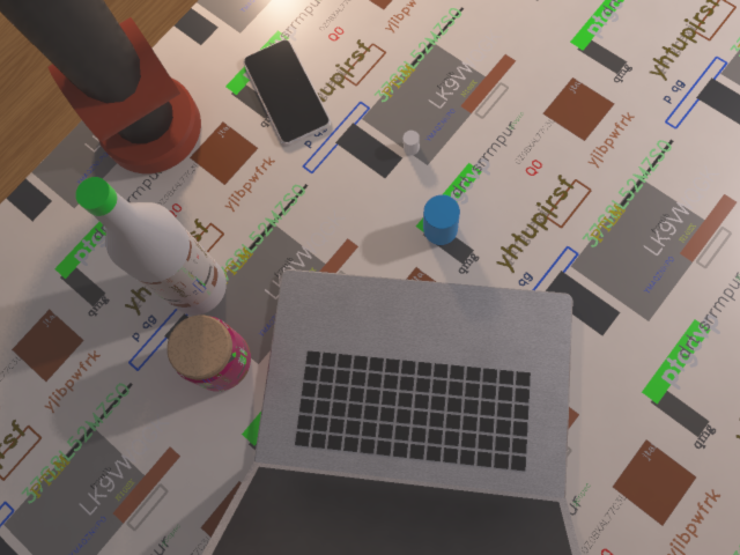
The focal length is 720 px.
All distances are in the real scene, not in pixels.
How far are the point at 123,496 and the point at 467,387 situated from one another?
16.64 inches

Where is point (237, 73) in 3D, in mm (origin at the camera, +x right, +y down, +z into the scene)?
(-182, -280, 994)

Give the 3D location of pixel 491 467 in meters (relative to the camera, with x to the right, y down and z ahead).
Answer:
(0.137, 0.214, 0.815)

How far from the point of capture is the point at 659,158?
91.6 cm

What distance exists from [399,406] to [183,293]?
0.279 metres

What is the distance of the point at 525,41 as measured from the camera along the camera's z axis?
97.6 centimetres

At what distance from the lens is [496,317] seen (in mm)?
862

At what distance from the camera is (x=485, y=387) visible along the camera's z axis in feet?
2.753

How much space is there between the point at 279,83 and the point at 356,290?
311mm

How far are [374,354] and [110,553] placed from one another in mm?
379

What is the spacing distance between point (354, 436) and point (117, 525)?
0.965ft

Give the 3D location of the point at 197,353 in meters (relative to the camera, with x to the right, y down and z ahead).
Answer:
(-0.189, 0.083, 0.789)

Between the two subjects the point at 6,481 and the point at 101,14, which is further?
the point at 6,481

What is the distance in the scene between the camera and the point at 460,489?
804 millimetres

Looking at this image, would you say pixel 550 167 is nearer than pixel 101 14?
No

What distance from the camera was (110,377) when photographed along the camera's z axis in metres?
0.888

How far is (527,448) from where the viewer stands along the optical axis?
2.684ft

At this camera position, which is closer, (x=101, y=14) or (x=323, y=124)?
(x=101, y=14)

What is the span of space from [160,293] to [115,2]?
129.6 centimetres

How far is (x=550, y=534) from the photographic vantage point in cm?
73.1

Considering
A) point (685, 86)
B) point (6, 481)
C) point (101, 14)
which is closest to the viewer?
point (101, 14)

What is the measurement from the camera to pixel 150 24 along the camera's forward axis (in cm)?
178.5

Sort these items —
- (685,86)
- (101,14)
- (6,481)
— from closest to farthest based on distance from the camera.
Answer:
(101,14) → (6,481) → (685,86)
